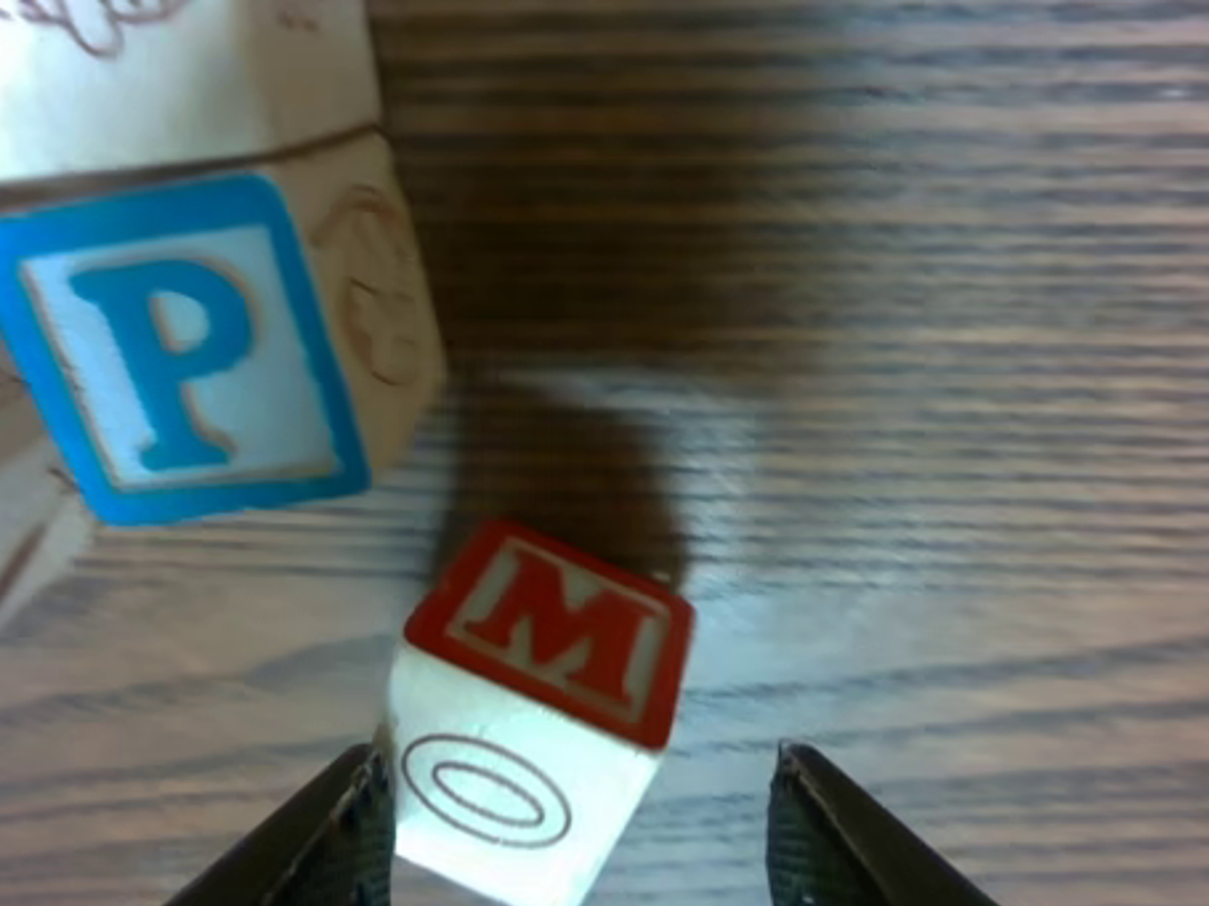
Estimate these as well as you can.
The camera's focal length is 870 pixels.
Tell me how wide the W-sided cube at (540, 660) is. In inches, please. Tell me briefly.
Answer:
For the W-sided cube at (540, 660), the width is 1.1 inches.
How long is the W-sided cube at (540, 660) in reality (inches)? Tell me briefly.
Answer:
In real life, the W-sided cube at (540, 660) is about 1.6 inches long.
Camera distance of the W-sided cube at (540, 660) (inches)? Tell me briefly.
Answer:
The z-distance from the camera to the W-sided cube at (540, 660) is 3.7 inches.
